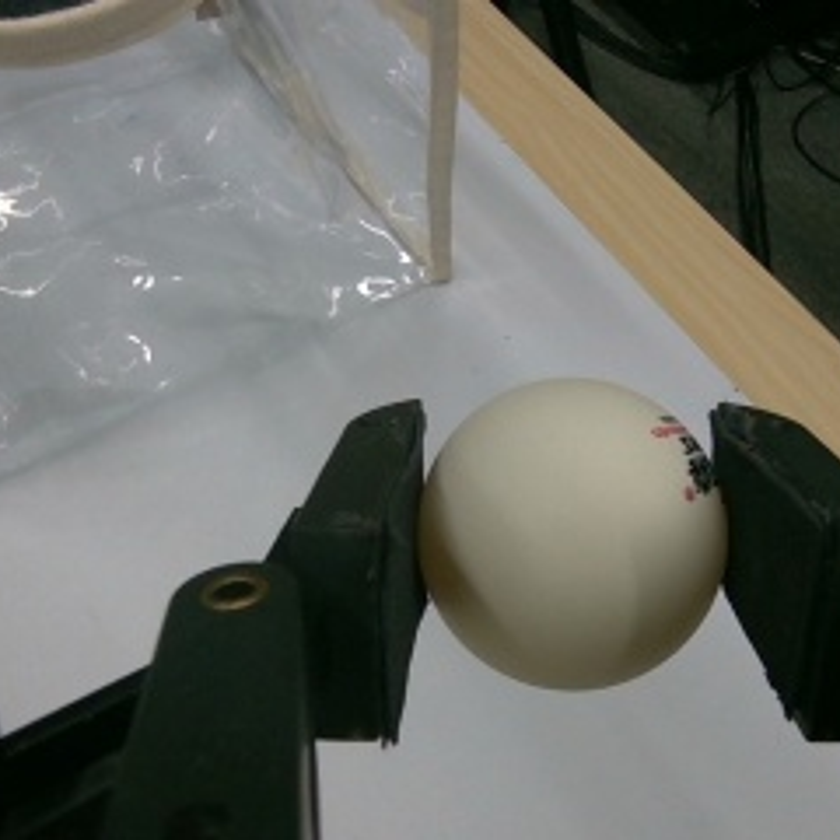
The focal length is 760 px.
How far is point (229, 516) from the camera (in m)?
0.307
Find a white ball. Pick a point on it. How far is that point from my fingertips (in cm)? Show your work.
Where the fingertips would meet: at (565, 477), depth ~ 11.2 cm
White ball: at (572, 530), depth ~ 8.7 cm
Ahead = object depth - fingertip depth = 8.7 - 11.2 = -2.5 cm
Right of the fingertips ~ -0.1 cm
Down from the fingertips ~ 0.4 cm
Straight-line distance = sqrt(ahead**2 + right**2 + down**2) = sqrt((-2.5)**2 + (-0.1)**2 + 0.4**2) = 2.5 cm
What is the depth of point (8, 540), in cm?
28.7
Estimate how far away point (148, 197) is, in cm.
38.2
